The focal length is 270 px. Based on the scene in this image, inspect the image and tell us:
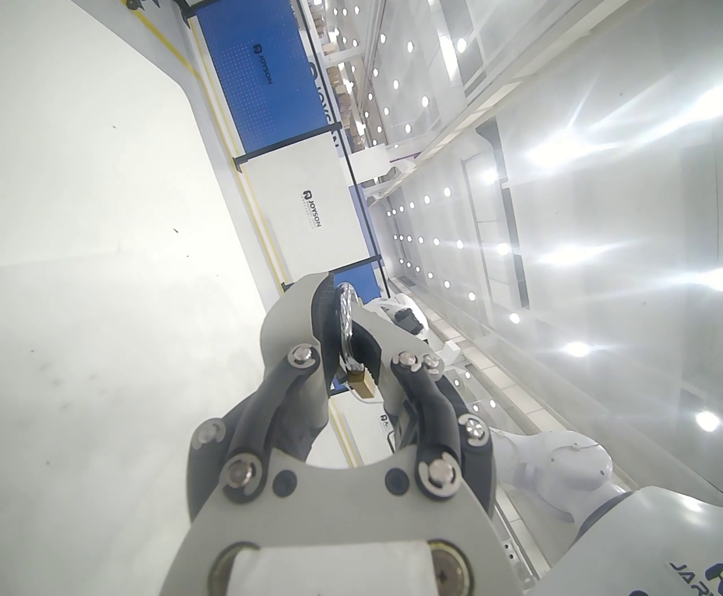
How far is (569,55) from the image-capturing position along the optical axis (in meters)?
2.569

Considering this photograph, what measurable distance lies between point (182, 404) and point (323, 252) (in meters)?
2.988

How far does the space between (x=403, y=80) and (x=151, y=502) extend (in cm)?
737.8

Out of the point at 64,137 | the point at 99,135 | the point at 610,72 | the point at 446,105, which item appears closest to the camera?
the point at 64,137

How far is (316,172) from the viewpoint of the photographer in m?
2.958

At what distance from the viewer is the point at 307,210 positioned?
307.6 cm

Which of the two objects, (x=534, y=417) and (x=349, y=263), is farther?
(x=534, y=417)

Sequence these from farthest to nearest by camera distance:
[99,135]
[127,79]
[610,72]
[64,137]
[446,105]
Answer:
[446,105], [610,72], [127,79], [99,135], [64,137]

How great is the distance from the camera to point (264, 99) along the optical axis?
274.4 cm

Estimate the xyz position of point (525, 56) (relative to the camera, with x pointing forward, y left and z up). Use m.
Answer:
(2.754, -1.924, 2.672)

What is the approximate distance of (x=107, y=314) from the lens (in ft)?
0.757

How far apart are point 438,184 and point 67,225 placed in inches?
263.97

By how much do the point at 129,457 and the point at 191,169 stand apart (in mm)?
453

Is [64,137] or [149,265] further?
[149,265]

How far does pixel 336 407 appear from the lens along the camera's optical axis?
12.036 ft

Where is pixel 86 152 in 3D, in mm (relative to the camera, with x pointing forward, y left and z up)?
(251, 267, 147)

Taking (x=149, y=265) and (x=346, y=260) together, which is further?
(x=346, y=260)

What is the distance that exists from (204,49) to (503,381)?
6850 mm

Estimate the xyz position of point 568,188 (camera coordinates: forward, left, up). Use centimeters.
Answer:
(318.0, -267.3, 134.2)

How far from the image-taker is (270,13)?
2.490 m

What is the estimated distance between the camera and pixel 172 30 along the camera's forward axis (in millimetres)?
2142

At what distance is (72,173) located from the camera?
229 mm

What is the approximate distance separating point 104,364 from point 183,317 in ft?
0.417
